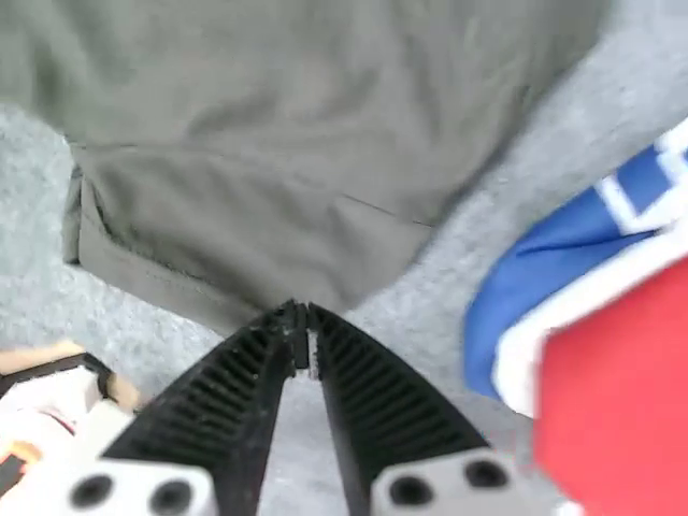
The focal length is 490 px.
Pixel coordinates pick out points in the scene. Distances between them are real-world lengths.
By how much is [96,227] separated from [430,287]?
0.485 ft

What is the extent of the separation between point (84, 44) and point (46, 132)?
40mm

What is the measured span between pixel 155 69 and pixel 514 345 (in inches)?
6.43

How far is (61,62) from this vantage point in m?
0.180

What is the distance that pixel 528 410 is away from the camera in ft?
0.573

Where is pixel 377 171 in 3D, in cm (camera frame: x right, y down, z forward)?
(1.5, -3.1, 18.9)

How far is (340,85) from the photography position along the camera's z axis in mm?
175

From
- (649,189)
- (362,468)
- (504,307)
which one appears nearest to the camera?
(362,468)

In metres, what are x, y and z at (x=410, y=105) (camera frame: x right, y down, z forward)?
(0.026, -0.052, 0.176)

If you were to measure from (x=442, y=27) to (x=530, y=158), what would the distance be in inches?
2.27

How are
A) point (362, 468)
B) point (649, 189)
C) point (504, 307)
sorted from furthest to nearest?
point (504, 307) → point (649, 189) → point (362, 468)

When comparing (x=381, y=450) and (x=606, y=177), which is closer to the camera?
(x=381, y=450)

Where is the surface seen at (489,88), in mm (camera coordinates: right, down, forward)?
(53, -57, 172)

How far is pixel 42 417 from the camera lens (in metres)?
0.253

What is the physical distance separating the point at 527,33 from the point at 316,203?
9.6 cm

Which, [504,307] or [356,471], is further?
[504,307]

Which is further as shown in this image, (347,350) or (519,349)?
(519,349)

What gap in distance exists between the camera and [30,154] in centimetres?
19.9

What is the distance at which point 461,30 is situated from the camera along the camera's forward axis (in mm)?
164

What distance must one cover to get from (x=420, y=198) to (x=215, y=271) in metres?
0.096

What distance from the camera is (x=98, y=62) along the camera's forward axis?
7.02 inches

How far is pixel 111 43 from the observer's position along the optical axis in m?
0.175

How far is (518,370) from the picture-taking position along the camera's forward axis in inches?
6.83
